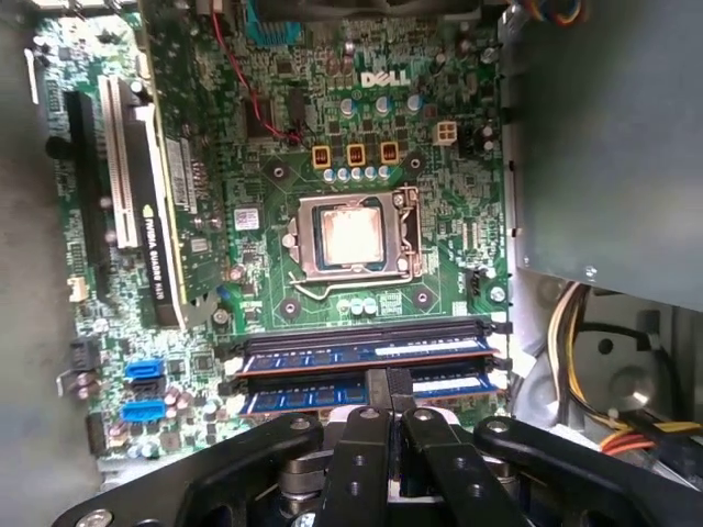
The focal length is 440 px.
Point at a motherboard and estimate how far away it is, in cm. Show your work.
Position in the image: (287, 183)
Opposite edges: (65, 236), (503, 203)
Size in the image = √((503 - 65)² + (236 - 203)²) = 439 px
Physical size ≈ 24.3 cm
Distance = focal length × physical size / size in the image = 440 × 24.3 / 439 = 24.4 cm
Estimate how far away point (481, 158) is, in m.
0.241
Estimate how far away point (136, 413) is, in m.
0.243
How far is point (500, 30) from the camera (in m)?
0.235
